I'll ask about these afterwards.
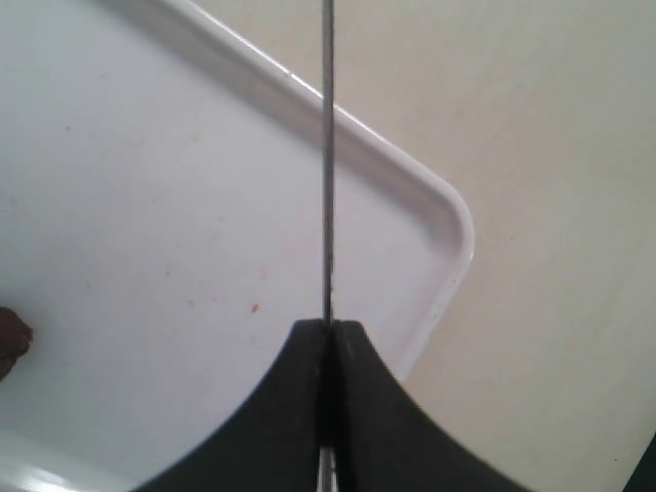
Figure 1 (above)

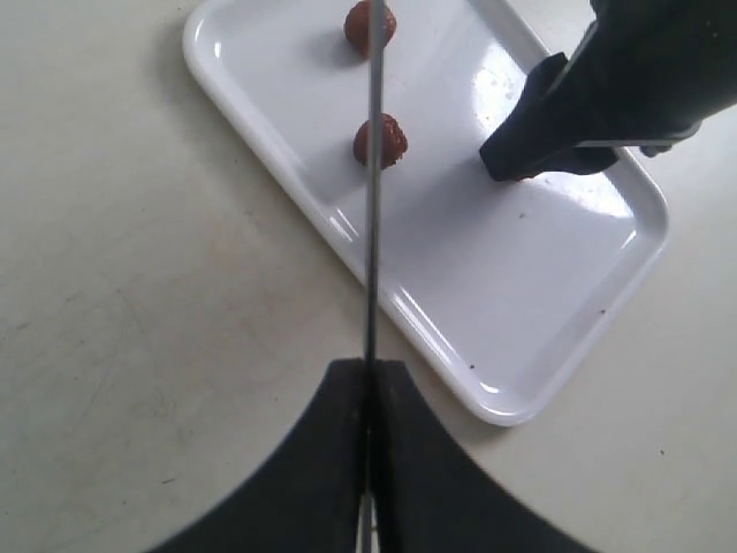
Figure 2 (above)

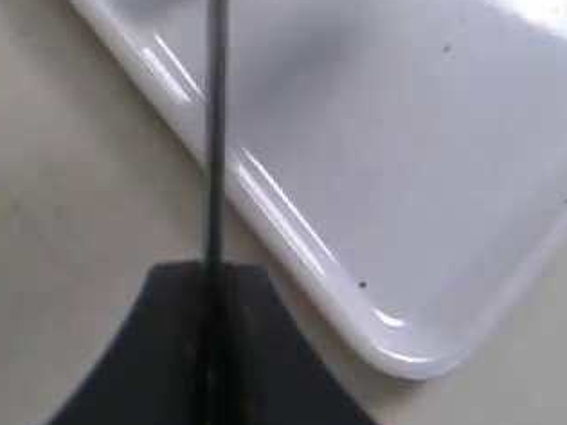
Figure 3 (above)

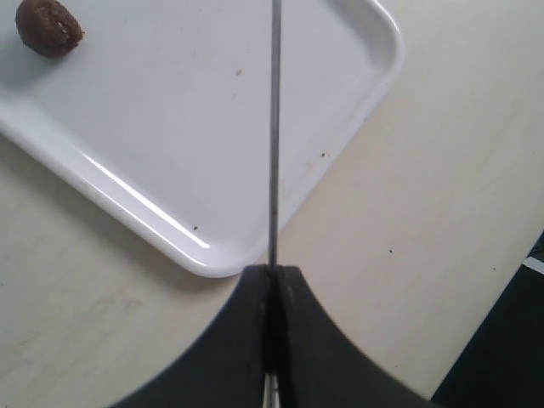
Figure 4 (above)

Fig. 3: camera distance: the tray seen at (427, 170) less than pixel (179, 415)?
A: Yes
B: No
B

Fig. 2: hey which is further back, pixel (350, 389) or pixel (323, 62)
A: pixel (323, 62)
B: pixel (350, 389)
A

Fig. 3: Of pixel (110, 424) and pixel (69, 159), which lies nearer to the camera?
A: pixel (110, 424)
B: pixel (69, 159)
A

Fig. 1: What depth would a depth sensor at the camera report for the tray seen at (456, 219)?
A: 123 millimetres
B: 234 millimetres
B

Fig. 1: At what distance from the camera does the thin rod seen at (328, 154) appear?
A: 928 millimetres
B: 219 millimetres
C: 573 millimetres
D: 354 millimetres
B

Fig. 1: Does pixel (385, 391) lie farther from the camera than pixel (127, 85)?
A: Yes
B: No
B

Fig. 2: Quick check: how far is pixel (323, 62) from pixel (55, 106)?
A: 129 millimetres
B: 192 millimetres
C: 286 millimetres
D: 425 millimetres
A

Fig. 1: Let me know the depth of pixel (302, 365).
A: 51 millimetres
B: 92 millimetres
B

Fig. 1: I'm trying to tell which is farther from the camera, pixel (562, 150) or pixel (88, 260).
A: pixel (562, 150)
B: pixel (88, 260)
A

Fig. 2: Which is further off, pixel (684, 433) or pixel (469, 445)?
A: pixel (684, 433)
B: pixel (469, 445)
A

